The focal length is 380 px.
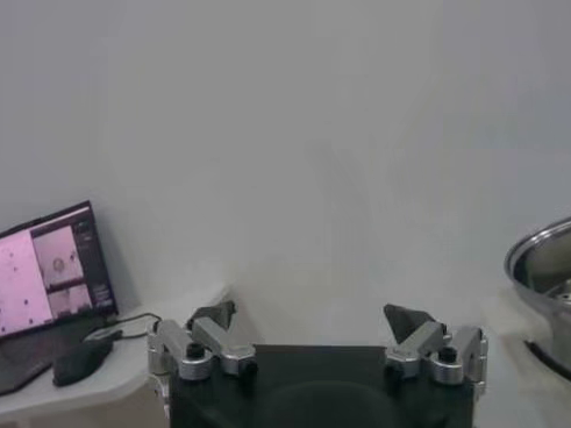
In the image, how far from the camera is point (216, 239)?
79.4 centimetres

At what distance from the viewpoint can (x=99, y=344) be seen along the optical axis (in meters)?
0.595

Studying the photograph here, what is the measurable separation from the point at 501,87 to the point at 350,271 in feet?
1.353

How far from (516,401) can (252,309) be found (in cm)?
48.8

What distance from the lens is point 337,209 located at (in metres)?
0.724

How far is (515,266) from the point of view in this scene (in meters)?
0.404

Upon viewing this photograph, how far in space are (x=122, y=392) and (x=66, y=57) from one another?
691 millimetres

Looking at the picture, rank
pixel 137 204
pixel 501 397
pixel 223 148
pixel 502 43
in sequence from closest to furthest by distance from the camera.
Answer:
pixel 501 397, pixel 502 43, pixel 223 148, pixel 137 204

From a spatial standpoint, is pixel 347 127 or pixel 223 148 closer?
pixel 347 127

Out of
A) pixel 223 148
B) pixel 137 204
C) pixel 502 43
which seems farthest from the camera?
pixel 137 204

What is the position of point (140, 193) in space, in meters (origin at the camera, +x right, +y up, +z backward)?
(-0.308, 0.043, -0.820)

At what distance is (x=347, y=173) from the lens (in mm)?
709

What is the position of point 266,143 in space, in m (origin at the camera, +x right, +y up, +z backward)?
(-0.035, 0.135, -0.736)

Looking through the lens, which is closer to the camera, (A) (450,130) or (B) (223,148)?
(A) (450,130)

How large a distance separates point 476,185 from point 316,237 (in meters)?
0.301

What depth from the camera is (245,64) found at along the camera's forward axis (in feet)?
2.368

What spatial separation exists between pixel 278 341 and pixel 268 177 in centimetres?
34.2

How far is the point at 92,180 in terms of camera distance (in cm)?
84.3

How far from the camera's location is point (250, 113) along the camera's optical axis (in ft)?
2.410

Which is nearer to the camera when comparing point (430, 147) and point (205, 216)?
point (430, 147)

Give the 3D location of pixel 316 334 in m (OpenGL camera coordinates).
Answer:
(0.064, -0.245, -0.777)

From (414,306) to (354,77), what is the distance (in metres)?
0.439

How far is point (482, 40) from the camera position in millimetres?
614
